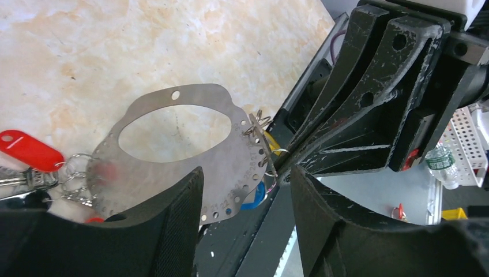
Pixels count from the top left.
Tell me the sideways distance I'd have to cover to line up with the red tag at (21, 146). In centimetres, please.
left: 18.7 cm
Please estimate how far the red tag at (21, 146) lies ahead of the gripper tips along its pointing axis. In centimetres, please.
4.4 cm
